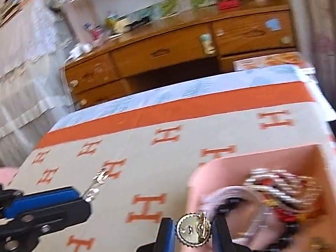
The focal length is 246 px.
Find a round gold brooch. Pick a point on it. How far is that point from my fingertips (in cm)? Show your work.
Where the fingertips would meet: pixel (194, 228), depth ~ 12.9 cm
Round gold brooch: pixel (192, 231), depth ~ 11.9 cm
Ahead = object depth - fingertip depth = 11.9 - 12.9 = -1.0 cm
Right of the fingertips ~ -0.1 cm
Down from the fingertips ~ -0.2 cm
Straight-line distance = sqrt(ahead**2 + right**2 + down**2) = sqrt((-1.0)**2 + (-0.1)**2 + (-0.2)**2) = 1.0 cm
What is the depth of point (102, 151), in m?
0.43
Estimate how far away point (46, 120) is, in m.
1.28
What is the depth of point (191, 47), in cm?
97.0
